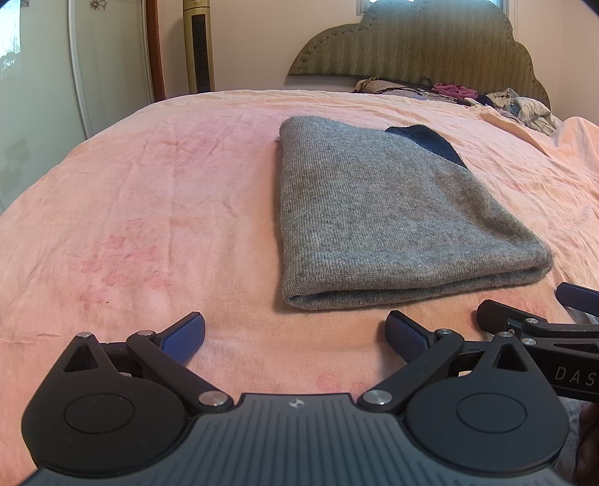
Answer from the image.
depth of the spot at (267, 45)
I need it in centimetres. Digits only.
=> 118.4
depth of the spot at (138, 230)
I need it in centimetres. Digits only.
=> 21.1
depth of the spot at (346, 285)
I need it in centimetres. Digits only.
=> 15.0
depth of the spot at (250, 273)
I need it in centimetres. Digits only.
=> 18.1
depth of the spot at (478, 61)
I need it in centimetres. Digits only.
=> 117.3
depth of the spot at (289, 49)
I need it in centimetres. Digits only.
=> 121.2
